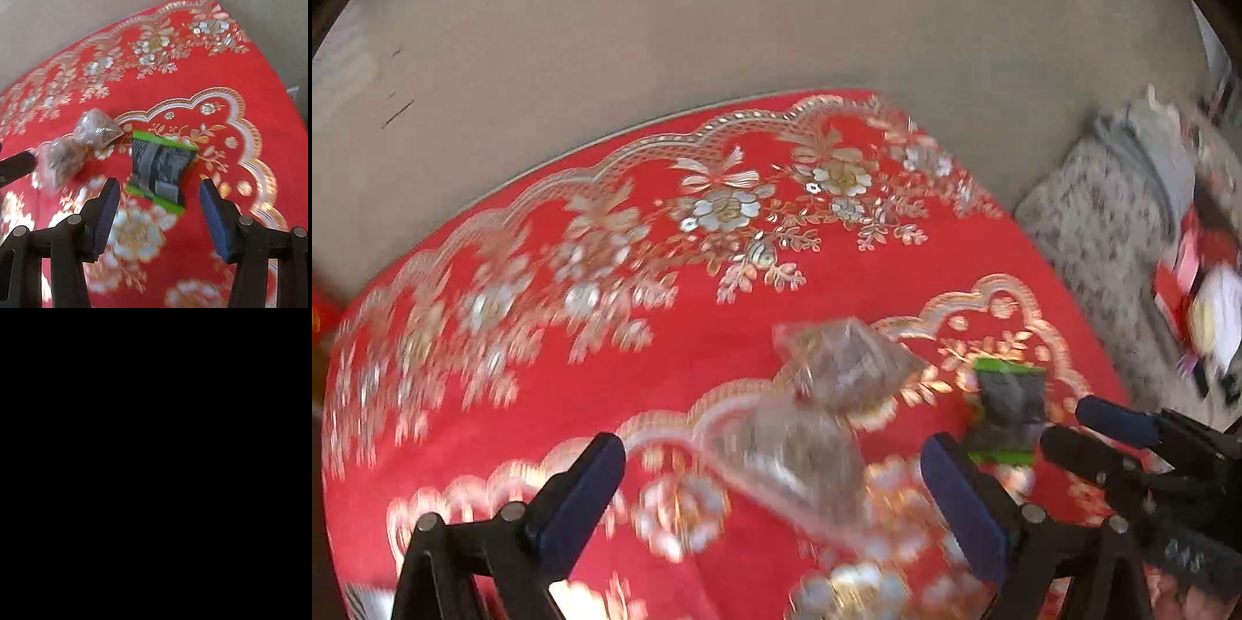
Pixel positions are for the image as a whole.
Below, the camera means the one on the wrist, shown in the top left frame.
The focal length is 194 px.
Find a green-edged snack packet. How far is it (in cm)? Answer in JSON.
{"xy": [161, 171], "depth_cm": 15.5}
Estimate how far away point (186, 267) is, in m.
0.136
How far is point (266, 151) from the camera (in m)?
0.158
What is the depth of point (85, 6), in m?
0.357
